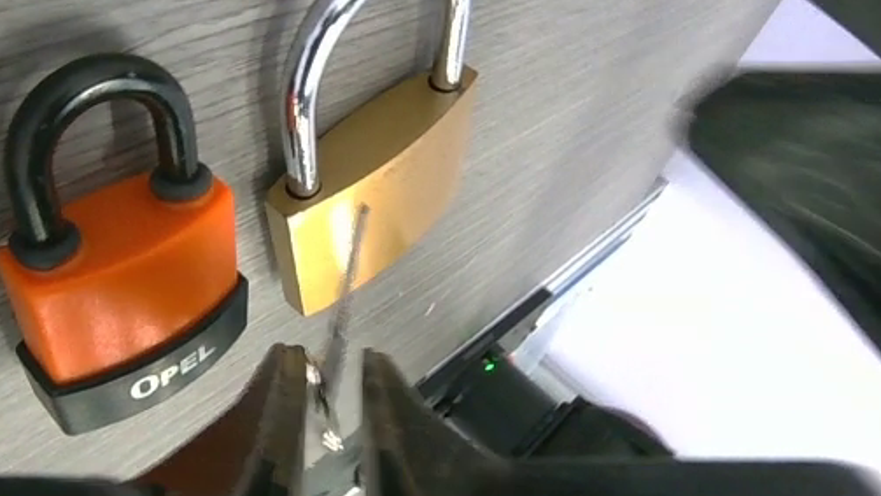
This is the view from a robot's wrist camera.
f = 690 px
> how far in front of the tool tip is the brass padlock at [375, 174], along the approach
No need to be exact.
43 millimeters
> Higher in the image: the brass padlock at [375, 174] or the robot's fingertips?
The brass padlock at [375, 174]
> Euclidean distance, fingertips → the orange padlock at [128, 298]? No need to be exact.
48 millimeters
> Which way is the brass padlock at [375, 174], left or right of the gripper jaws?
Right
